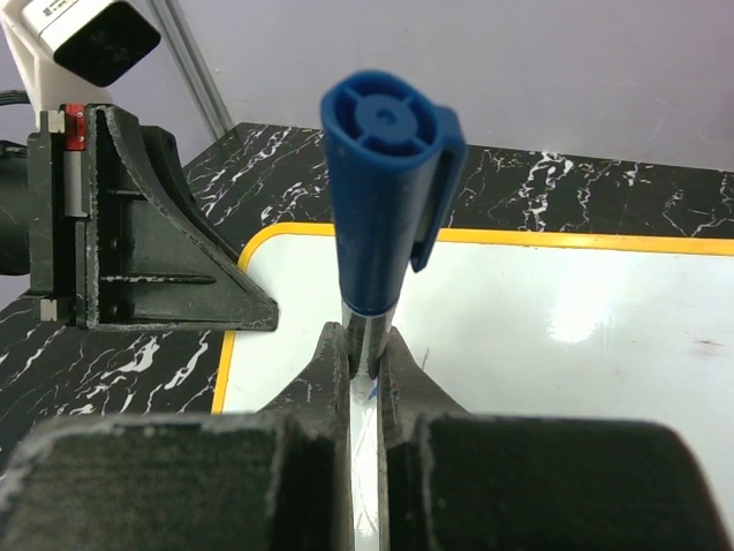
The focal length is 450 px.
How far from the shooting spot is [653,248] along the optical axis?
0.528 ft

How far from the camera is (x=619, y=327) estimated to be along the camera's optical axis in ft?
0.522

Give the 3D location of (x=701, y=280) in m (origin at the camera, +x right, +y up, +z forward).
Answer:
(0.116, -0.002, 0.153)

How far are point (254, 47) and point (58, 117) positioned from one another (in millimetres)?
513

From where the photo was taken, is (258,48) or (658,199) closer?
(658,199)

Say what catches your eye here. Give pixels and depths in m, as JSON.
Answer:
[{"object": "blue-capped marker", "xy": [385, 195], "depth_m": 0.050}]

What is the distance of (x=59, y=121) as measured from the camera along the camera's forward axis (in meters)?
0.189

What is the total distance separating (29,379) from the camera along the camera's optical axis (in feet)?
1.423

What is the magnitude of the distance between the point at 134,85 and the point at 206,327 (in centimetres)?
56.5

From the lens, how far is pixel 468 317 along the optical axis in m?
0.181

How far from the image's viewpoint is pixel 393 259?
65mm

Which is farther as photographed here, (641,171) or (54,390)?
(641,171)

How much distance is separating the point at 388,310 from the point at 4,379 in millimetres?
516

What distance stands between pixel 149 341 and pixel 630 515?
470 mm

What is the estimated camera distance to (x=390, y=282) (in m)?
0.072

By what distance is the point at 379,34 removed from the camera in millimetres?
525

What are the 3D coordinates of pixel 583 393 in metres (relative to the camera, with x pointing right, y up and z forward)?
(0.078, -0.042, 0.159)

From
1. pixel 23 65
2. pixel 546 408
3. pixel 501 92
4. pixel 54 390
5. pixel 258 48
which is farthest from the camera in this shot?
pixel 258 48
